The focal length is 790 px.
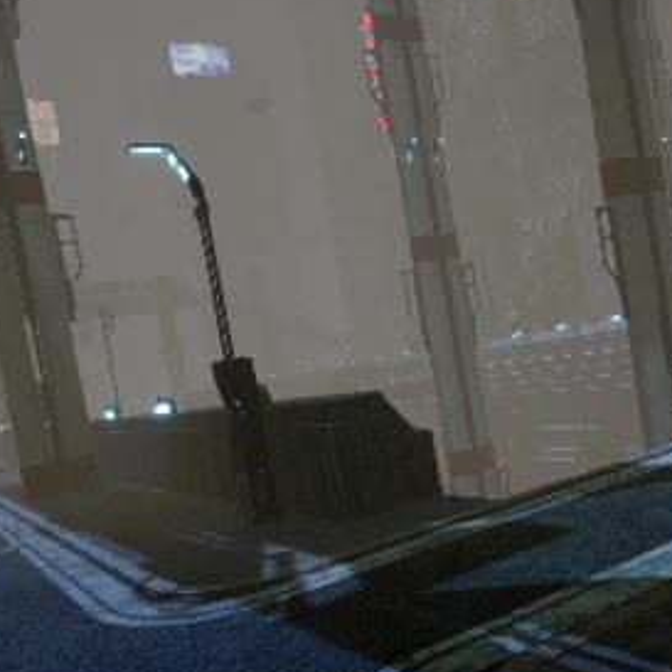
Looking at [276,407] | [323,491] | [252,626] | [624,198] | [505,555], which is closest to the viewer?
[252,626]

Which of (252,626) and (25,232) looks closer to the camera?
(252,626)

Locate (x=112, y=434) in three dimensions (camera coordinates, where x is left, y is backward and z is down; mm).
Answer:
(7059, -25560, 3258)

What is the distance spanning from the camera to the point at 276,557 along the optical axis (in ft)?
36.7

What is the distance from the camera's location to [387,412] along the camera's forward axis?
13.2 m

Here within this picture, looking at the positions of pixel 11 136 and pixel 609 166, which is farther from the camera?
pixel 11 136

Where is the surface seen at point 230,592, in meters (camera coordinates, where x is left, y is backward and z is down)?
(1.32, -9.90, 3.28)

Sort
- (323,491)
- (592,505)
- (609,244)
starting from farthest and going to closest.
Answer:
(609,244)
(323,491)
(592,505)

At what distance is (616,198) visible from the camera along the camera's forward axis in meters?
23.3

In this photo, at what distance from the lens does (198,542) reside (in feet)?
43.9

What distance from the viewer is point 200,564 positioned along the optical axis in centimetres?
1166

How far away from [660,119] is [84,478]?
108ft

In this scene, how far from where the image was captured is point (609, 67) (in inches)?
926

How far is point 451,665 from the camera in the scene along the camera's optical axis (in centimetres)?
621

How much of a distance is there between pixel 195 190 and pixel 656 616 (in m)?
10.8

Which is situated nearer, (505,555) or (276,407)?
(505,555)

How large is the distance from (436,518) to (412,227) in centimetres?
2203

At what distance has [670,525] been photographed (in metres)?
8.98

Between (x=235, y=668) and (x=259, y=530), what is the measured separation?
6.32 meters

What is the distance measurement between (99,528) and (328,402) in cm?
714

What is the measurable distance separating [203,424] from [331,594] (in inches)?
391

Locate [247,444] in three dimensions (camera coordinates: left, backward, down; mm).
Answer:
(1529, -13991, 1975)

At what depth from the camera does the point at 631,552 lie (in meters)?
8.25
